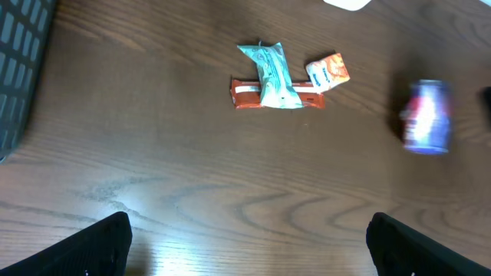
sideways and up-down end effector shift to the grey basket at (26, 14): 22.9cm to the left / 7.4cm up
left or right from the jaws to the teal packet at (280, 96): Right
forward distance from the fingertips along the tool axis to the grey basket: 21.6cm
the teal packet depth along approach from the fingertips: 29.6cm
